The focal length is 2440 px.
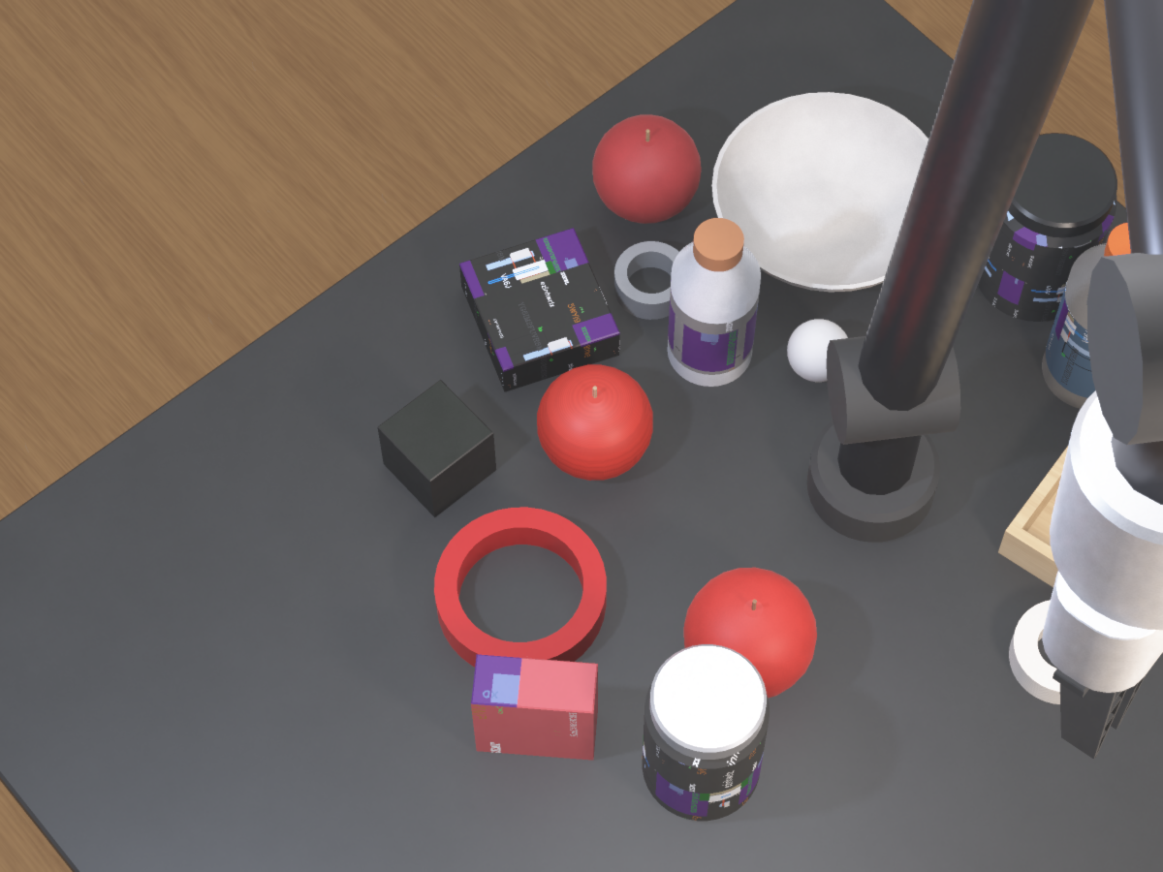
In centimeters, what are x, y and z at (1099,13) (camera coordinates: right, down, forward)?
(53.8, -44.0, 253.6)

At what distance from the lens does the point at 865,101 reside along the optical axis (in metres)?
1.607

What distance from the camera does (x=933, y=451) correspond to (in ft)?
4.892

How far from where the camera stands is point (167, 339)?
2.355m

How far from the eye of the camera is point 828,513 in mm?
1489

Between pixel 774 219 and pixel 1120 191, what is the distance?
925 mm

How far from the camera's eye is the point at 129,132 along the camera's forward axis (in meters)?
2.471

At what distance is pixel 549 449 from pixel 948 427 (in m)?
0.248

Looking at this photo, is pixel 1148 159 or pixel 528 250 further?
pixel 528 250

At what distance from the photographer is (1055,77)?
102.3cm

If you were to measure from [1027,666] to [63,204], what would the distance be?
1311mm

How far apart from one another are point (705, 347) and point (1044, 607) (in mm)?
260

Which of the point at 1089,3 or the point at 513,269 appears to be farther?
the point at 513,269

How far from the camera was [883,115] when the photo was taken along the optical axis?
1.607 metres

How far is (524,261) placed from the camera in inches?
61.54

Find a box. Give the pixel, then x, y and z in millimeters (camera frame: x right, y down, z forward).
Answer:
(535, 706), at (-26, 152, 1369)

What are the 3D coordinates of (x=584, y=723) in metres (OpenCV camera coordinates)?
(0.002, 0.163, 1.382)
